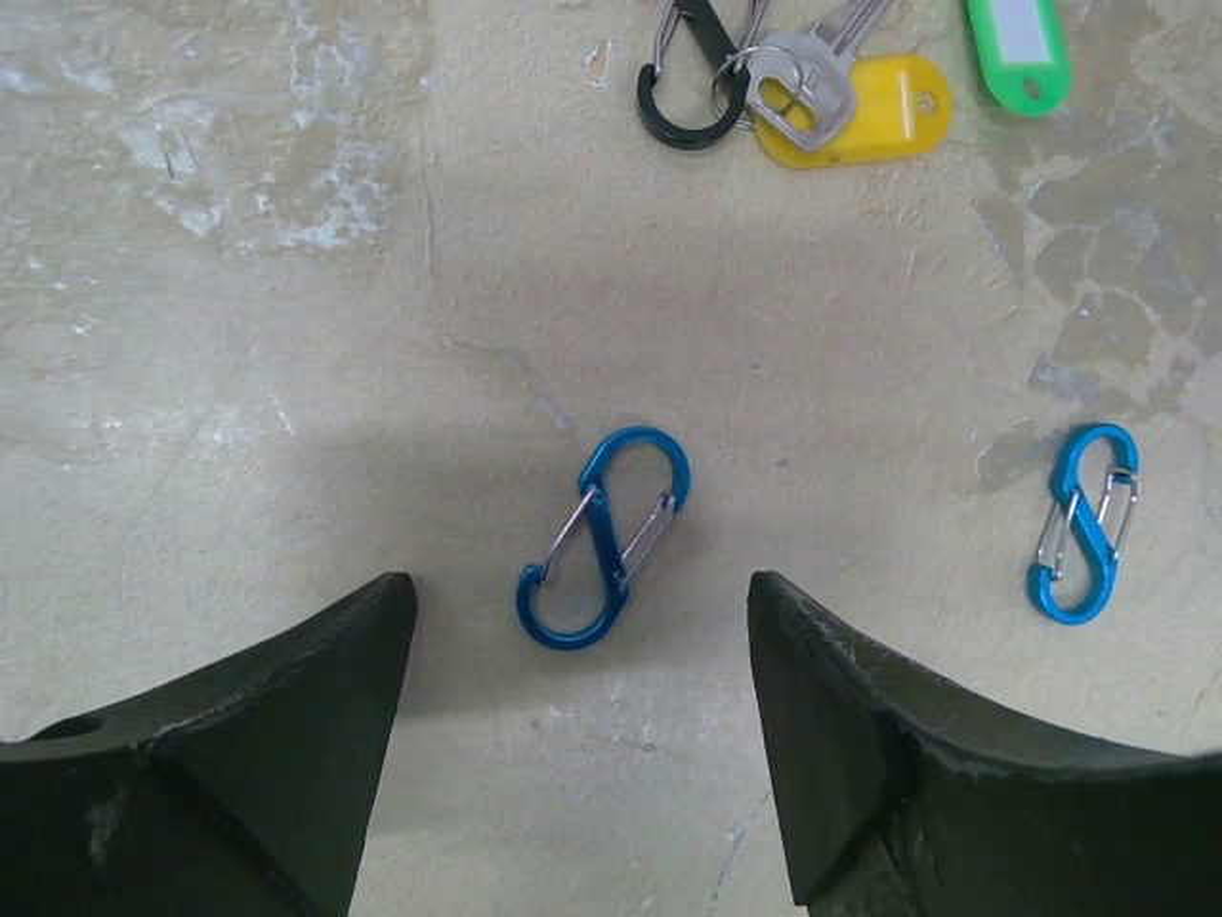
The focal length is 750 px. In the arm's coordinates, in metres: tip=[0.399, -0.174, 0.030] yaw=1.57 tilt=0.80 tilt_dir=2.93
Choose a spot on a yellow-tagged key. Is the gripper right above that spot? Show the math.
Yellow-tagged key: pixel (850, 106)
Spot straight below the gripper: (568, 576)
Gap right in the picture ≈ 0.060 m
Gap up in the picture ≈ 0.102 m
Picture right, in the arm's axes = (cos(yaw), sin(yaw)) = (cos(1.57), sin(1.57)) = (0.001, 1.000)
Picture up, in the arm's axes = (-sin(yaw), cos(yaw)) = (-1.000, 0.001)
Move = gap right * picture right + gap up * picture up = 0.060 * (0.001, 1.000) + 0.102 * (-1.000, 0.001) = (-0.102, 0.060) m
Target = tip + move = (0.399, -0.174) + (-0.102, 0.060) = (0.297, -0.114) m
Distance to move = sqrt((-0.102)^2 + 0.060^2) = 0.118 m
Lined up (within 0.02 m)? 0.118 >= 0.02, so no
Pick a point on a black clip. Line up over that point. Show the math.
Black clip: pixel (684, 86)
Spot straight below the gripper: (568, 576)
Gap right in the picture ≈ 0.024 m
Gap up in the picture ≈ 0.105 m
Picture right, in the arm's axes = (cos(yaw), sin(yaw)) = (cos(1.57), sin(1.57)) = (0.001, 1.000)
Picture up, in the arm's axes = (-sin(yaw), cos(yaw)) = (-1.000, 0.001)
Move = gap right * picture right + gap up * picture up = 0.024 * (0.001, 1.000) + 0.105 * (-1.000, 0.001) = (-0.105, 0.024) m
Target = tip + move = (0.399, -0.174) + (-0.105, 0.024) = (0.294, -0.150) m
Distance to move = sqrt((-0.105)^2 + 0.024^2) = 0.108 m
Lined up before moving (within 0.02 m)? 0.108 >= 0.02, so no
